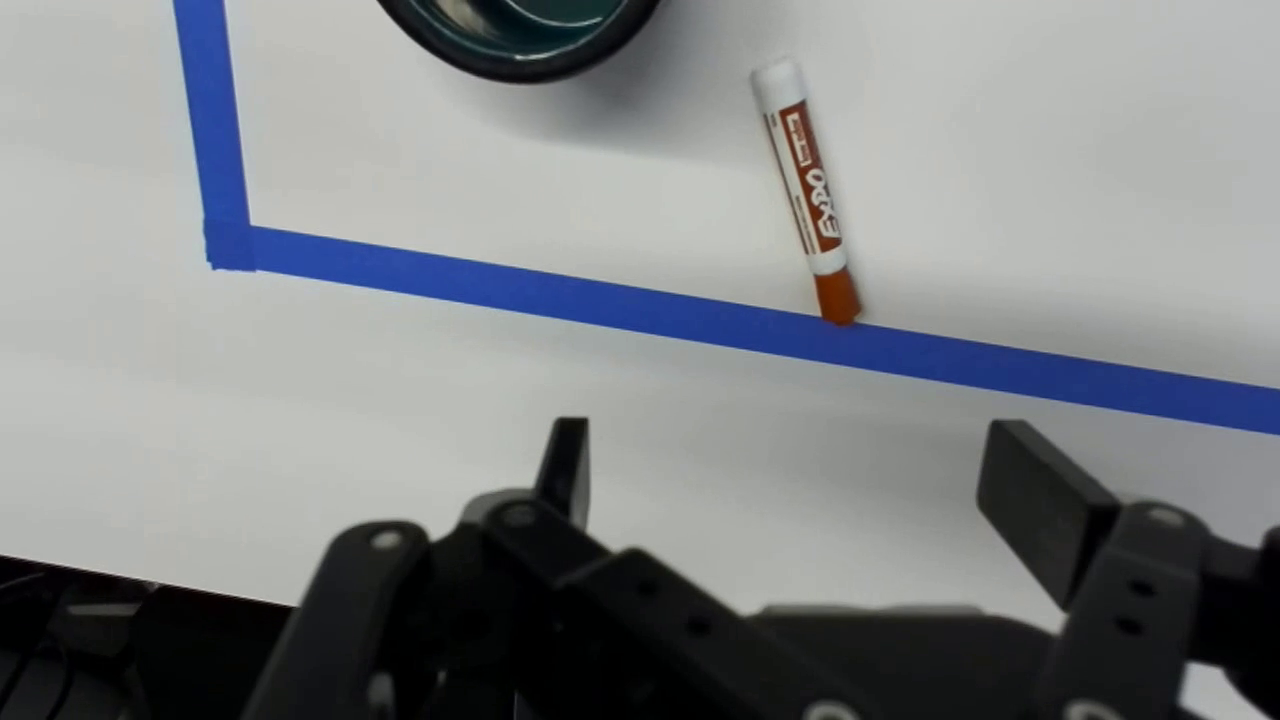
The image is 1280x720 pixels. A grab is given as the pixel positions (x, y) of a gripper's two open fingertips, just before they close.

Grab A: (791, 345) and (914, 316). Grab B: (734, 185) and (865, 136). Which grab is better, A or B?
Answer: B

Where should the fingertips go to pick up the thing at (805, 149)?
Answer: [[766, 213], [854, 183]]

